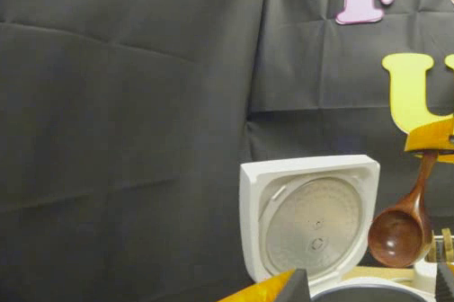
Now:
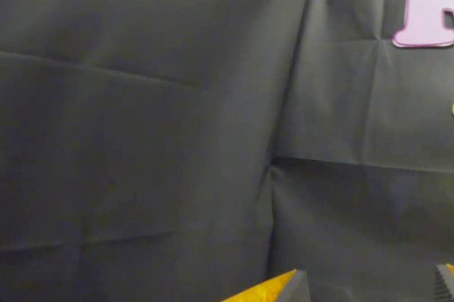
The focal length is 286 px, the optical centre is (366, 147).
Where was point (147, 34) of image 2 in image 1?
[156, 19]
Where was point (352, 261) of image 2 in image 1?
hidden
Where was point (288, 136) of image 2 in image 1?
[260, 96]
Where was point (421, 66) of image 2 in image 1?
[358, 34]
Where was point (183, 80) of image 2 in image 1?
[183, 54]
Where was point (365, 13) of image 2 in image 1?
[314, 1]
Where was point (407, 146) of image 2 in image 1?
[351, 93]
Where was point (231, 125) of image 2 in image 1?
[218, 88]
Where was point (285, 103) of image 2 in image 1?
[254, 72]
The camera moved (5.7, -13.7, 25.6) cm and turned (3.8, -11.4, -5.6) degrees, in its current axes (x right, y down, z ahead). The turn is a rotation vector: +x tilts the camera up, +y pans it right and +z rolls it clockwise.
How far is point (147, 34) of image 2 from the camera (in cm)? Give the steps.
Match in image 1: (156, 19)
Lens distortion: too large to triangulate
Estimated depth: about 45.6 cm
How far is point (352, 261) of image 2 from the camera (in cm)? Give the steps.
Match in image 1: hidden, so can't triangulate
Estimated depth: about 70.2 cm
